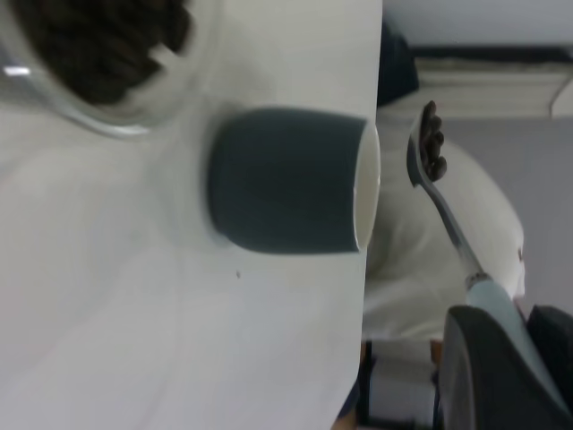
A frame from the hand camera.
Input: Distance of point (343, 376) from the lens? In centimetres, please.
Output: ~78.5 centimetres.
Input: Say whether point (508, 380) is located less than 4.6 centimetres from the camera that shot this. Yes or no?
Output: No.
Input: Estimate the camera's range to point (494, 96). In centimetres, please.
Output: ~128.3 centimetres.
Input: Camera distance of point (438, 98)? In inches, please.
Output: ~51.5 inches.
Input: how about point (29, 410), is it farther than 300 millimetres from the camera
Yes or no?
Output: No.
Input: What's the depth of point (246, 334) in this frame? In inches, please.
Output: ~16.3 inches.
